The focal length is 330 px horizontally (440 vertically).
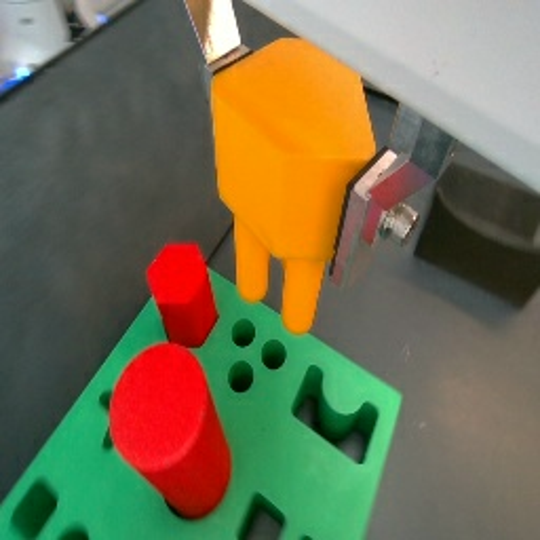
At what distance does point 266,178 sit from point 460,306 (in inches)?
12.76

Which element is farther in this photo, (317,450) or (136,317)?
(136,317)

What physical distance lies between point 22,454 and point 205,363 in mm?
163

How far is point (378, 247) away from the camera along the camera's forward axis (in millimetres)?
400

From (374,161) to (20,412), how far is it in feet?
1.036

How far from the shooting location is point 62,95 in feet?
1.011

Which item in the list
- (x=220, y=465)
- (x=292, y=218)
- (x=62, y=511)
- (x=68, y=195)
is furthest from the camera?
(x=68, y=195)

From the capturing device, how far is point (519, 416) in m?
0.302

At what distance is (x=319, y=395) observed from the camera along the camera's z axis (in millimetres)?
290

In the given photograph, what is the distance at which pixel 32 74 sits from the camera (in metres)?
0.301

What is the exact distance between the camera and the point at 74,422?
264 millimetres

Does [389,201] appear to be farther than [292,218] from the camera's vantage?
No

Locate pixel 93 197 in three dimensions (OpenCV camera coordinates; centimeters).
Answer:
(-16.5, -5.5, 32.0)

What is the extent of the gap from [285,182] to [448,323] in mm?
307

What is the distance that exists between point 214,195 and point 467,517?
345mm

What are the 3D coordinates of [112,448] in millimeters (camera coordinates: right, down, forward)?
(-121, 106, 262)

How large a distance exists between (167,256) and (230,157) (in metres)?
0.158

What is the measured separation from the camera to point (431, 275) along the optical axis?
37.9cm

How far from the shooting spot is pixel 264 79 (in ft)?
0.435

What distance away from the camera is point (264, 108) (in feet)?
0.403

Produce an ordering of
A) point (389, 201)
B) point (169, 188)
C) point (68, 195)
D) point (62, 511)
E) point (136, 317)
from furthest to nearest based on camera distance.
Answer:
point (169, 188)
point (136, 317)
point (68, 195)
point (62, 511)
point (389, 201)

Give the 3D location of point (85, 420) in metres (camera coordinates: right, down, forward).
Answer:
(-0.144, 0.090, 0.265)

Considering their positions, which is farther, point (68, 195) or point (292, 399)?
point (68, 195)
